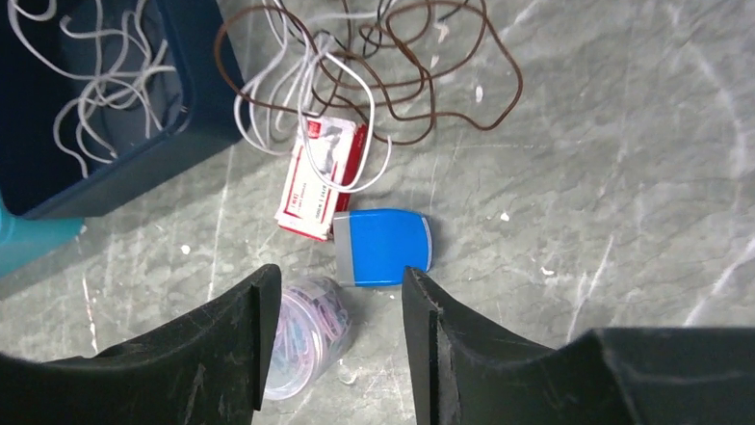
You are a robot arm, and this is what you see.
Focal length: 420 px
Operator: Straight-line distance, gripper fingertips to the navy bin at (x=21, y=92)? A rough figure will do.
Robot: 34 cm from the fingertips.
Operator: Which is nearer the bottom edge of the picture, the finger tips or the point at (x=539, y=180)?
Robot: The finger tips are closer to the bottom edge than the point at (x=539, y=180).
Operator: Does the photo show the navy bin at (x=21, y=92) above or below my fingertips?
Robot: The navy bin at (x=21, y=92) appears above the fingertips in the photo.
